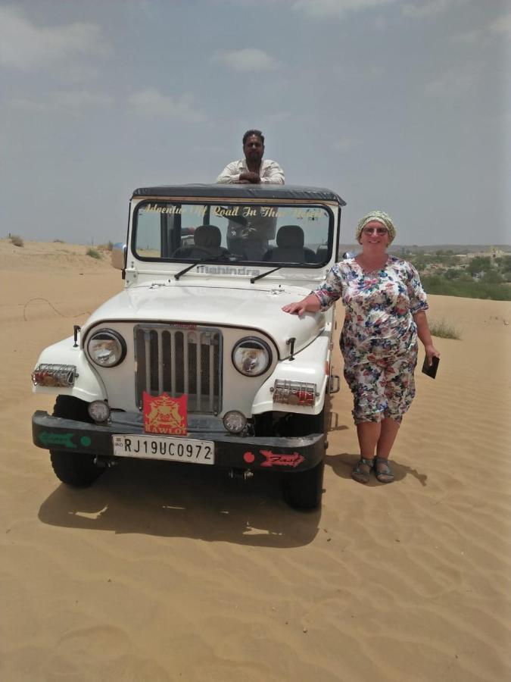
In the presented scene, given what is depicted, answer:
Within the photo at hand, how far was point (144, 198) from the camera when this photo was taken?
4.49 m

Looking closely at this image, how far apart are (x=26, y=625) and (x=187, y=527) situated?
1.06 meters

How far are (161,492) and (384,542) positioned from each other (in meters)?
1.52

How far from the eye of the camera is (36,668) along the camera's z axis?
87.0 inches

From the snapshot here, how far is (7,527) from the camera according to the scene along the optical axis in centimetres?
321

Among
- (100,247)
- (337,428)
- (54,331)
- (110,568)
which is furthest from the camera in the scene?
(100,247)

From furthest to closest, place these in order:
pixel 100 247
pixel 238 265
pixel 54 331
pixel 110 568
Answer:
1. pixel 100 247
2. pixel 54 331
3. pixel 238 265
4. pixel 110 568

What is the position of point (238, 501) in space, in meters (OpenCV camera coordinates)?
(-0.12, 1.10, 3.61)

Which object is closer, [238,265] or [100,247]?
[238,265]

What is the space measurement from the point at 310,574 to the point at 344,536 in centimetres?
47

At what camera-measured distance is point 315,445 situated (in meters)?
2.92

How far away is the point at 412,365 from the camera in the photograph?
3703mm

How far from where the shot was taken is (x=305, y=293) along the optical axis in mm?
4113

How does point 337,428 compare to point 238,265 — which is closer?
point 238,265

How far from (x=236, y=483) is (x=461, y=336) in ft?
31.3

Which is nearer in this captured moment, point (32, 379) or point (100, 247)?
point (32, 379)

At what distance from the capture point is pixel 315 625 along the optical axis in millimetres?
2518

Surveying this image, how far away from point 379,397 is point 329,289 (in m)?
0.84

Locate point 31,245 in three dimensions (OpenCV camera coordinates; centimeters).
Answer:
(-1492, -638, 3500)

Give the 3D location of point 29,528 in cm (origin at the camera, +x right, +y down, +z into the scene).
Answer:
(-138, 114, 321)

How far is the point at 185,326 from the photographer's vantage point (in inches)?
121

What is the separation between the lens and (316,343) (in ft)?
11.7

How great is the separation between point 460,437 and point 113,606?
12.5 ft
